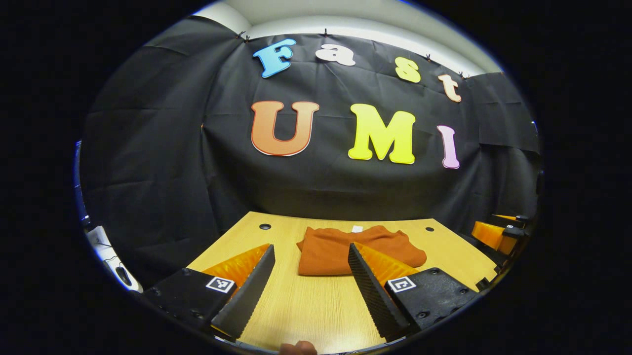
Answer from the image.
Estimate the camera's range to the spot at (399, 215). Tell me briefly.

29.4 in from the camera.

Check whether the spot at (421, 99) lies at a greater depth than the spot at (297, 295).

Yes

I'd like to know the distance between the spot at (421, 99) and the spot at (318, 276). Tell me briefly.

About 40.6 in.

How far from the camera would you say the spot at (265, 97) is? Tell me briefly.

Maybe 25.5 in.

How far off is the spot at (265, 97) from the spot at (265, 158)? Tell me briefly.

I'd say 13.7 in.

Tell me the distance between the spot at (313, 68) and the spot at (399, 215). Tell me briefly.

Around 39.1 in.

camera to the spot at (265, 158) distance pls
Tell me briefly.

It's roughly 27.1 in from the lens.

